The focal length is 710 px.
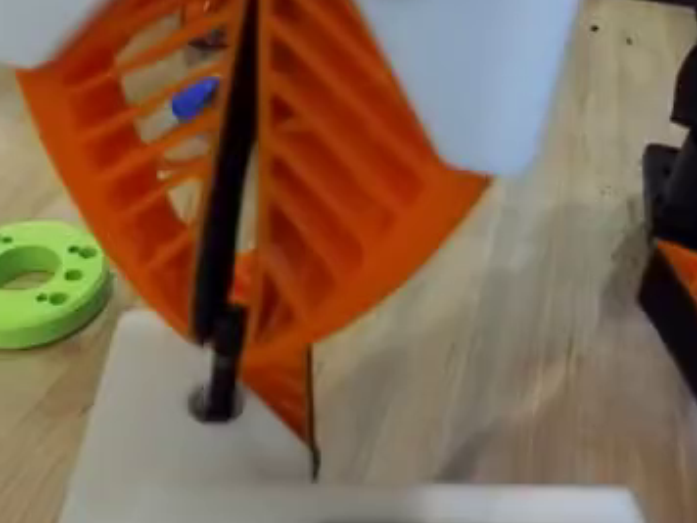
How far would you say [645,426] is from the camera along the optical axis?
36.8 centimetres

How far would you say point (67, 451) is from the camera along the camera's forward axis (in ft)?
1.051

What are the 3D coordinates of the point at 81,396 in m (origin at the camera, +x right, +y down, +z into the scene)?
(-0.131, 0.066, 0.345)

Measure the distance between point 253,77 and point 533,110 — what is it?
51 mm

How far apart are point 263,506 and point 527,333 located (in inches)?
12.80

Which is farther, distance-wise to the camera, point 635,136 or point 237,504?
point 635,136

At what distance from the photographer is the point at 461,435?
350 mm

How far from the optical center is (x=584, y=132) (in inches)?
23.77

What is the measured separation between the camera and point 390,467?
0.333 m

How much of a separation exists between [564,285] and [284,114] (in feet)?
1.145

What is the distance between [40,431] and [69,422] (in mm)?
13

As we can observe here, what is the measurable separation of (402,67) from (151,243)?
0.066m

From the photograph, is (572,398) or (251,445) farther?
(572,398)

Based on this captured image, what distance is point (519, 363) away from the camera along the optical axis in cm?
39.1

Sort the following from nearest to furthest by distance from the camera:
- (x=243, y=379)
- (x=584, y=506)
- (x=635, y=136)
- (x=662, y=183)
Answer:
1. (x=584, y=506)
2. (x=243, y=379)
3. (x=662, y=183)
4. (x=635, y=136)

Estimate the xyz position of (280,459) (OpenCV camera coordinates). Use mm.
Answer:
(-12, 35, 126)

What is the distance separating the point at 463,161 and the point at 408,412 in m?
0.255

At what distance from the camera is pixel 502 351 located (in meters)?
0.398

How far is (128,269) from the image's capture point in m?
0.152

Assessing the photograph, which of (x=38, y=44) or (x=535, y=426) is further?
(x=535, y=426)

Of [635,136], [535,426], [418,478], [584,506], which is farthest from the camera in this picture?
[635,136]

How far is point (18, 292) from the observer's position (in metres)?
0.366

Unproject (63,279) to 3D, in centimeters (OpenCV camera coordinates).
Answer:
(-15.4, 1.0, 37.7)
